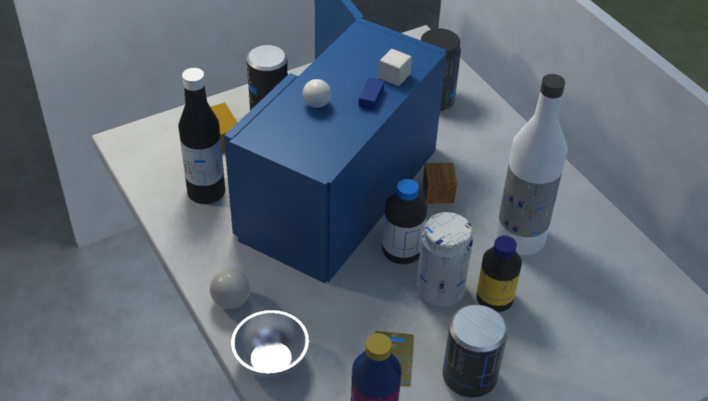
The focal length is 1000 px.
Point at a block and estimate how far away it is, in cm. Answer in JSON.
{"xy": [395, 67], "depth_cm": 142.1}
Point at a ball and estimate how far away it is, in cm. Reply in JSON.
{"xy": [316, 93], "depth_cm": 137.5}
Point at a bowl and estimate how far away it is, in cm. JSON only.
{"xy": [270, 343], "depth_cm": 135.8}
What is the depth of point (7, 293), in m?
2.191
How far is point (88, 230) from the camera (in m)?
2.271
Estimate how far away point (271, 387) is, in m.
1.314
